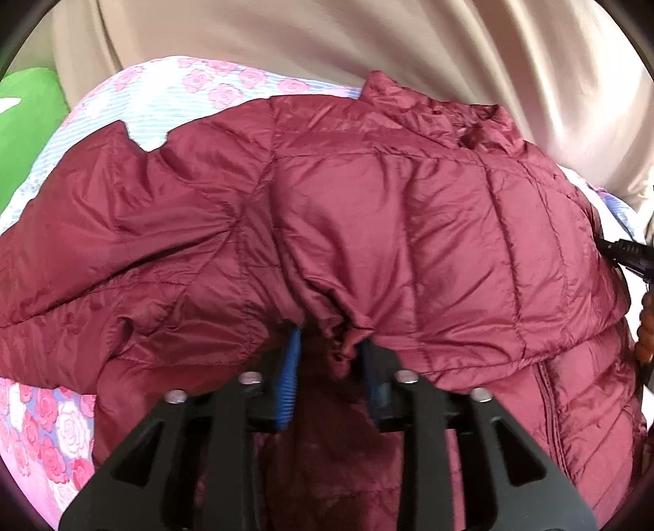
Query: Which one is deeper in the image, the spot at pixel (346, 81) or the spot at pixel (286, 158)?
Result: The spot at pixel (346, 81).
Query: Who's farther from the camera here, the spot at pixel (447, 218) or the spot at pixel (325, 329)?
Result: The spot at pixel (447, 218).
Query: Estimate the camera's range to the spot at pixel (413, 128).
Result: Approximately 182 millimetres.
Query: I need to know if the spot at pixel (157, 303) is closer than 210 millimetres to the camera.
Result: Yes.
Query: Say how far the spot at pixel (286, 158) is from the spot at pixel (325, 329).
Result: Approximately 100 millimetres.
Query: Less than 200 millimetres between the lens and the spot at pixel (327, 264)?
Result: Yes.
